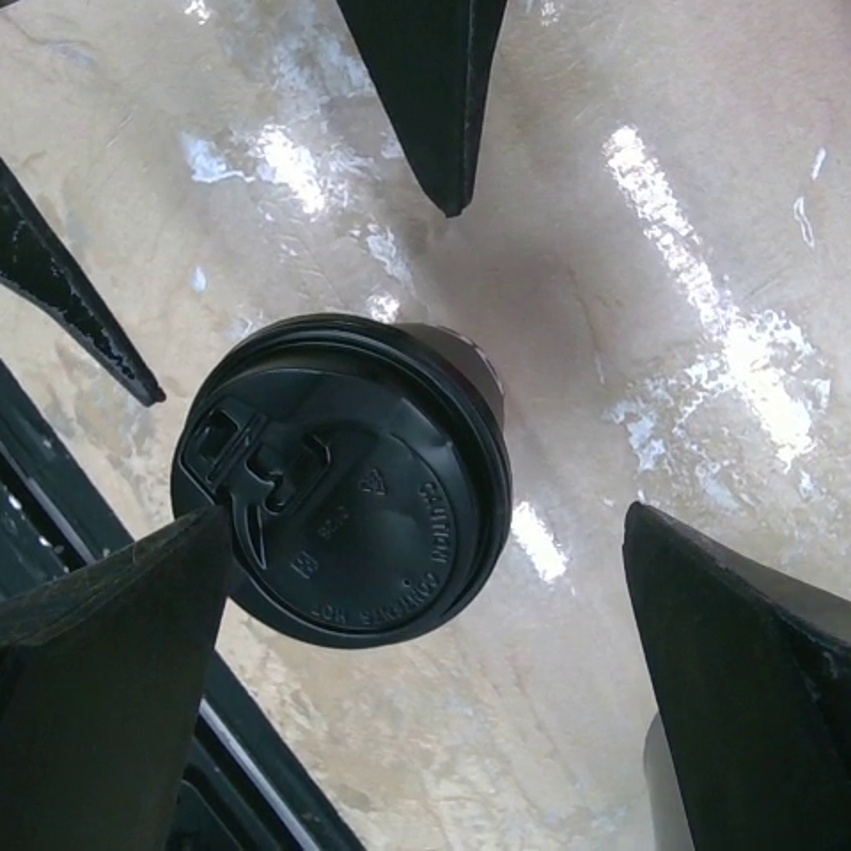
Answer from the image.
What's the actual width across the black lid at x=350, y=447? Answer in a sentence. The estimated width of the black lid at x=350, y=447 is 0.084 meters.
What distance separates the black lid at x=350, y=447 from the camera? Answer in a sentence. The black lid at x=350, y=447 is at a depth of 0.164 meters.
